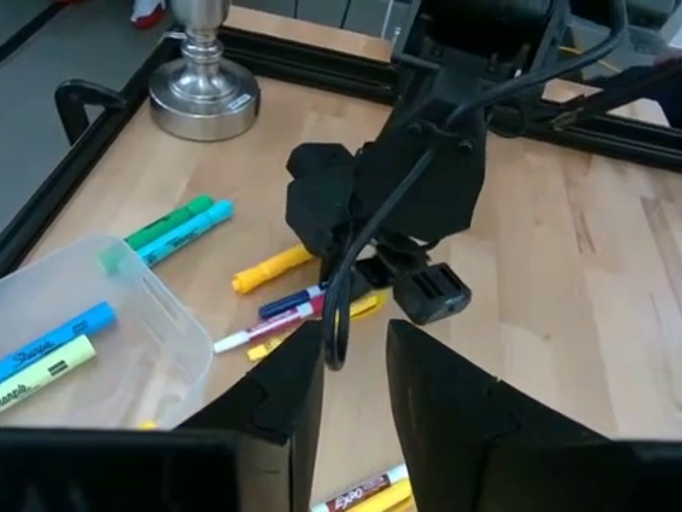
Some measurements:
Checking the point at 141,54 against the point at 652,391, the one with less depth is the point at 652,391.
In this image, the depth of the point at 218,263 is roughly 42.4 cm.
The distance between the lens and the point at 9,40 is 211.2 cm.
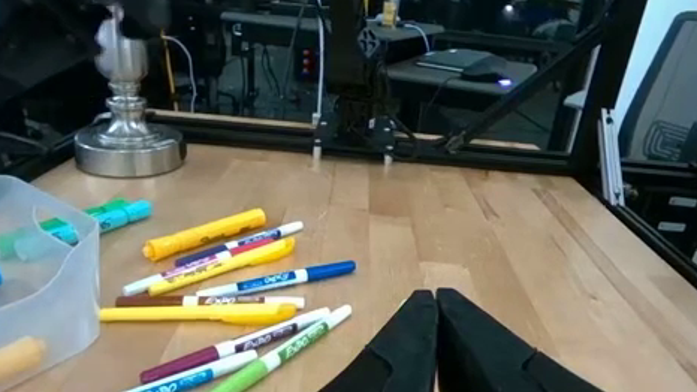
Checking the point at 388,285 against the point at 126,181, the one with less depth is the point at 388,285.
In this image, the depth of the point at 156,376 is roughly 30.1 cm.
The distance between the lens and the point at 534,139 is 83.9 cm.
